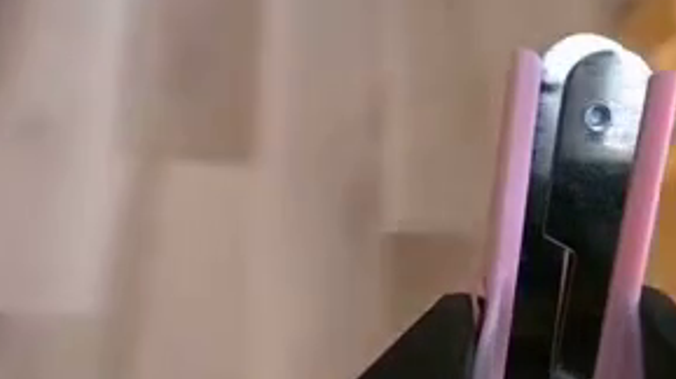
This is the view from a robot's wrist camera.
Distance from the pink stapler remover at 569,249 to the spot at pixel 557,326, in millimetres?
The distance separating the spot at pixel 557,326 and the pink stapler remover at 569,249 is roughly 11 mm.
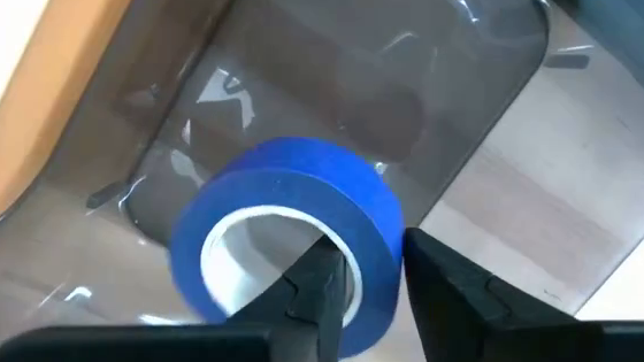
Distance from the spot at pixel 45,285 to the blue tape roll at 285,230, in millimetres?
The distance separating the blue tape roll at 285,230 and the spot at pixel 45,285 is roughly 111 mm.
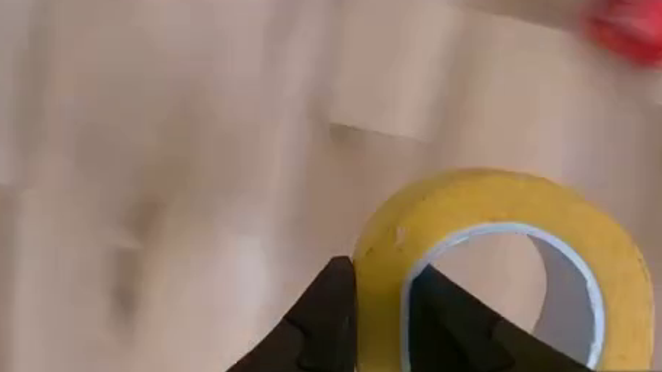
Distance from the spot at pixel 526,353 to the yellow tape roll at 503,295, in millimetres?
The distance separating the yellow tape roll at 503,295 and the spot at pixel 526,353 is roughly 135 mm.
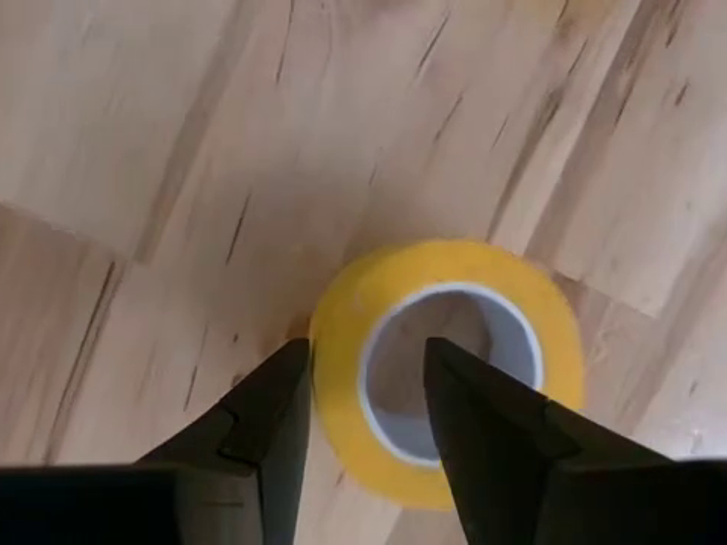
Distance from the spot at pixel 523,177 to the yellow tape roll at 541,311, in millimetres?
The distance separating the yellow tape roll at 541,311 and the spot at pixel 523,177 is roughly 41 mm.
